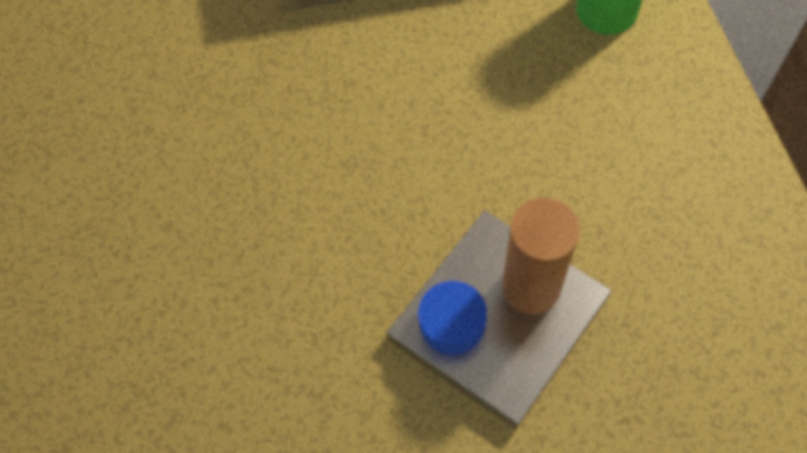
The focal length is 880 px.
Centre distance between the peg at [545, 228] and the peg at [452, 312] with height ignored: 37 mm
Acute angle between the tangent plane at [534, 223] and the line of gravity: 90 deg
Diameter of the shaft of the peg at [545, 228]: 26 mm
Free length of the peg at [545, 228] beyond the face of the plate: 54 mm
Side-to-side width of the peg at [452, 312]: 28 mm
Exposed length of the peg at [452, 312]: 12 mm
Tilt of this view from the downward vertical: 27 deg
